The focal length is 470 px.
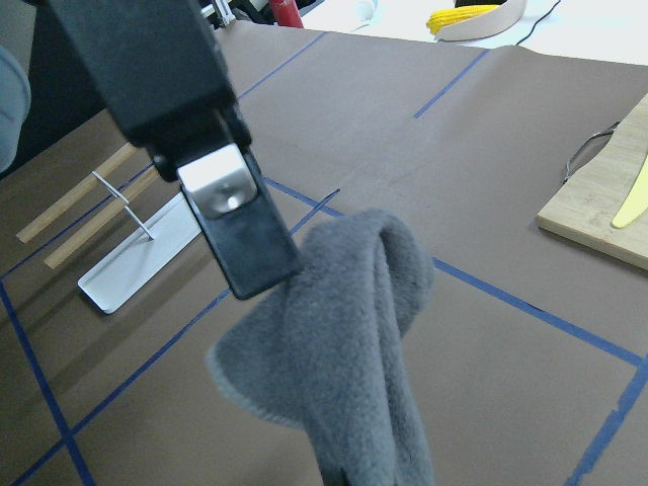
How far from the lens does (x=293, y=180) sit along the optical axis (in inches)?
27.25

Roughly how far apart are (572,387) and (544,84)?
44.5 centimetres

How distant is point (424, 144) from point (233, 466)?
461 millimetres

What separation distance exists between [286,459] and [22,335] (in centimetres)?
46.3

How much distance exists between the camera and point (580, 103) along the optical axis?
59.7 centimetres

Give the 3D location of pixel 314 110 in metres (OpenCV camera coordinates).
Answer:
(-0.019, -0.226, 0.810)

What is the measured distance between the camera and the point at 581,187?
1.595 ft

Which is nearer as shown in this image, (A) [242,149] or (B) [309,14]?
(A) [242,149]

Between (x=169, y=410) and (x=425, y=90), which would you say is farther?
(x=425, y=90)

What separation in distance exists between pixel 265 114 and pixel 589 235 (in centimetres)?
59.3

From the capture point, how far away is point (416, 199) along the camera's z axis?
1.897 feet

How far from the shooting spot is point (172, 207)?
74.8 cm

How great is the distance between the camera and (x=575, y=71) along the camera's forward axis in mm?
645

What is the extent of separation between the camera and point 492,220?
0.518m

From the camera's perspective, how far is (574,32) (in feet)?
2.942

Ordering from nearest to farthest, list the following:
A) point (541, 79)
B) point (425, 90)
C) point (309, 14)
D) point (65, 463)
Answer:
point (65, 463) → point (541, 79) → point (425, 90) → point (309, 14)

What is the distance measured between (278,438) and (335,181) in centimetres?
35.5

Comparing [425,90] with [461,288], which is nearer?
[461,288]

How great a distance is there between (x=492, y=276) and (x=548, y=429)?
0.154m

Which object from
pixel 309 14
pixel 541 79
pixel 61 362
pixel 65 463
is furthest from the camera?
pixel 309 14

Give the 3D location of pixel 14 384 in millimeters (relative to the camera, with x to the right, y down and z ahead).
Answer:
(-396, 182, 594)

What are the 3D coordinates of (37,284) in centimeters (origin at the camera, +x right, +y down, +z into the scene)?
(-44.9, 6.7, 73.0)

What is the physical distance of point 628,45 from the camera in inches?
32.30
